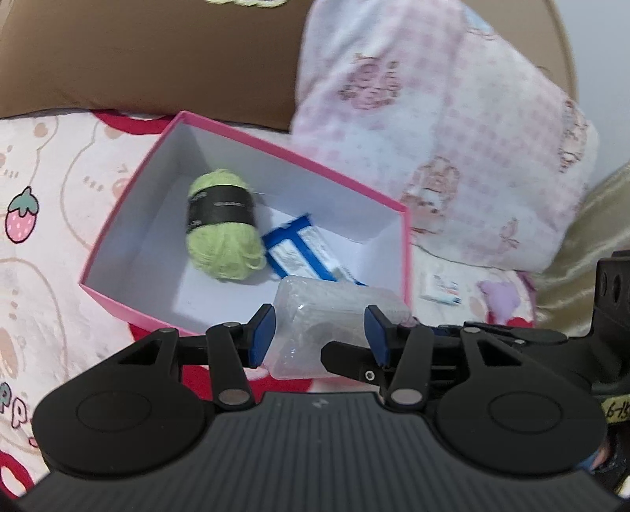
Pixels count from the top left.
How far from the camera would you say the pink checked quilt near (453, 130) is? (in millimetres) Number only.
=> 362
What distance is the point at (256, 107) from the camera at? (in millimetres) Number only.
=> 373
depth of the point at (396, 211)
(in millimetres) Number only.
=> 349
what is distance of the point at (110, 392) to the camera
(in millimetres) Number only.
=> 51
